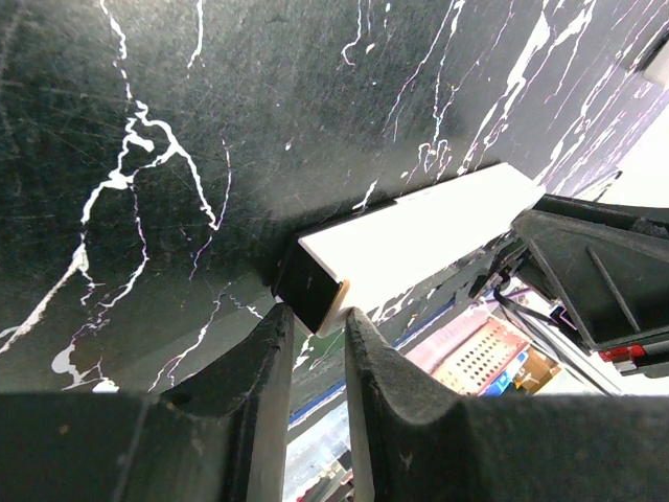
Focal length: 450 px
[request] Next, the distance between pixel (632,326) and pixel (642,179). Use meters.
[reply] roughly 0.567 meters
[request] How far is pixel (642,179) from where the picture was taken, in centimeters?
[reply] The camera is 67.8 centimeters from pixel (642,179).
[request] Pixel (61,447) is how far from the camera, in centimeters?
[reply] Roughly 3.1 centimeters from the viewpoint.
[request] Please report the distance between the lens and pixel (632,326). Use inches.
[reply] It's about 8.9 inches away.
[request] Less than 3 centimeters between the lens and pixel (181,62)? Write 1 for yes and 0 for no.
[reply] 0
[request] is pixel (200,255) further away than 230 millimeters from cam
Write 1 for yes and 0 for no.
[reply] 0
